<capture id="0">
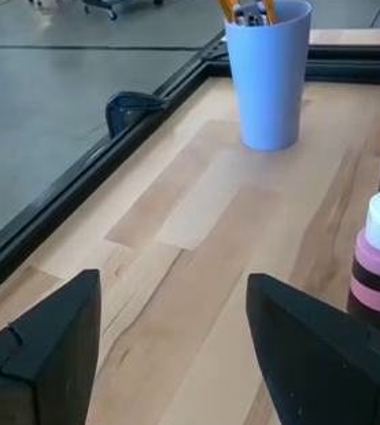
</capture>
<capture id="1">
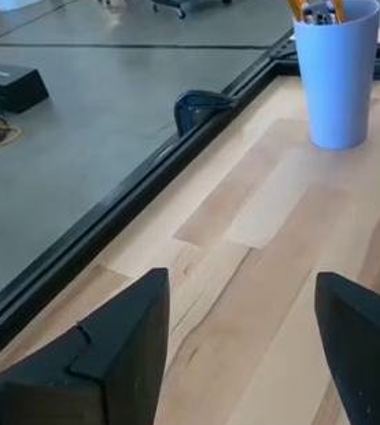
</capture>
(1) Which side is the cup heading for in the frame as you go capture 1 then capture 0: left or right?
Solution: left
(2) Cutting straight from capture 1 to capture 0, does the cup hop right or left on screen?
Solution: left
